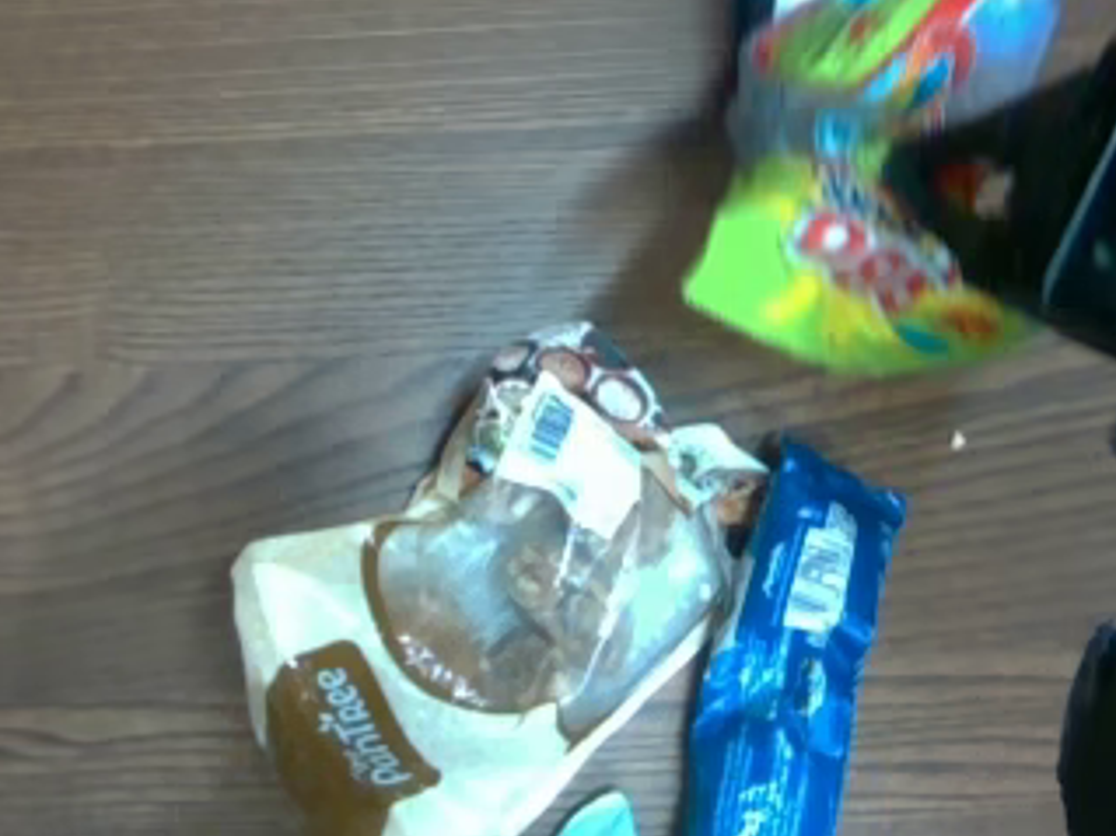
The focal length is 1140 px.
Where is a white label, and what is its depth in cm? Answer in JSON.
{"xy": [564, 452], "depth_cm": 40.2}
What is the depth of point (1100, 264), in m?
0.255
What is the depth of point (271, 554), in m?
0.398
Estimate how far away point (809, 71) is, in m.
0.339
